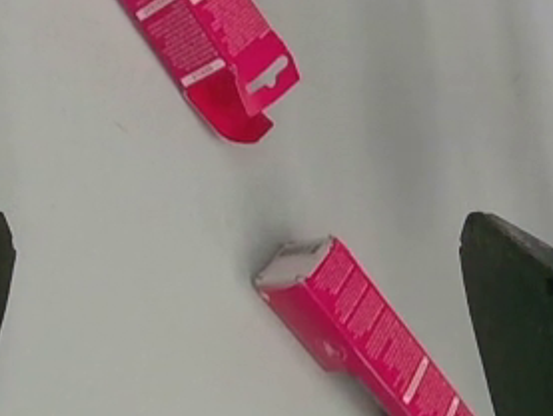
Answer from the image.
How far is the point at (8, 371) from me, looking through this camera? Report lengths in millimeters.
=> 304 mm.
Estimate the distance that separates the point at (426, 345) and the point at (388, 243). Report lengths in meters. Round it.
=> 0.06 m.
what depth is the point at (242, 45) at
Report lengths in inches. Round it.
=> 14 in.
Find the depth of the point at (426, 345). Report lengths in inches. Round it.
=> 18 in.
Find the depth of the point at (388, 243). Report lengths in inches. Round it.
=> 18 in.
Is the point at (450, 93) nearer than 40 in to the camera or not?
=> Yes.
